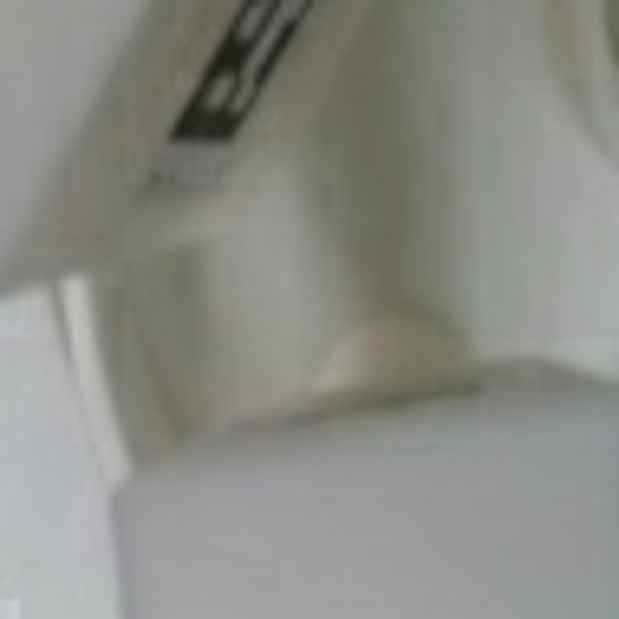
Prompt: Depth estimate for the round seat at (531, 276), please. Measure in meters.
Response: 0.155

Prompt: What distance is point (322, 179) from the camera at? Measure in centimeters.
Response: 15.4

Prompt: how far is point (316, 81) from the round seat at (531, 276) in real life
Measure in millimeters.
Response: 40

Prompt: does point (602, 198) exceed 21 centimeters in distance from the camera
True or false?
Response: false

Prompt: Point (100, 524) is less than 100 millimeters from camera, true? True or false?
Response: false

